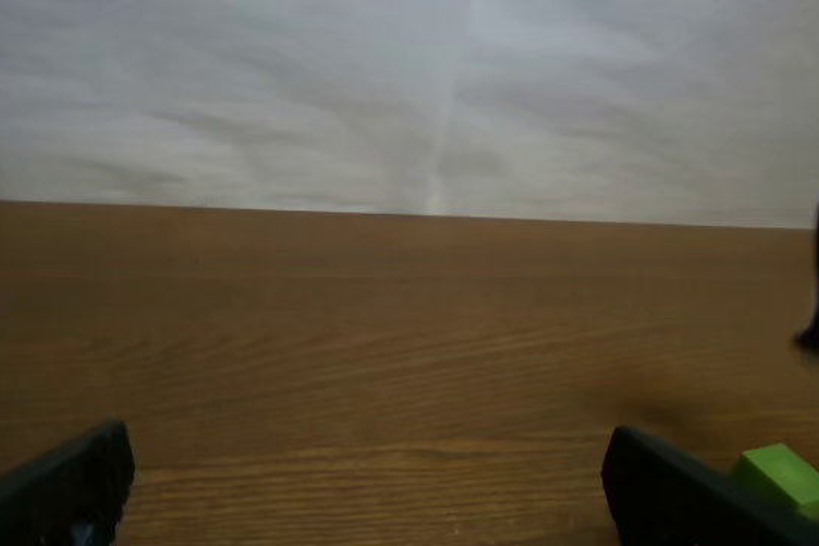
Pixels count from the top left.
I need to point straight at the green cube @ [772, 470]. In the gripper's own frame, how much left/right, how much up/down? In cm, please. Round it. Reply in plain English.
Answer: The alignment correction needed for the green cube @ [772, 470] in gripper coordinates is 18 cm to the right and 10 cm down.
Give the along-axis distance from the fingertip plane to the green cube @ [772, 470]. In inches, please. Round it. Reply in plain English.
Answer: Along the gripper's pointing direction, the green cube @ [772, 470] lies ahead of the fingertips by 4 in.
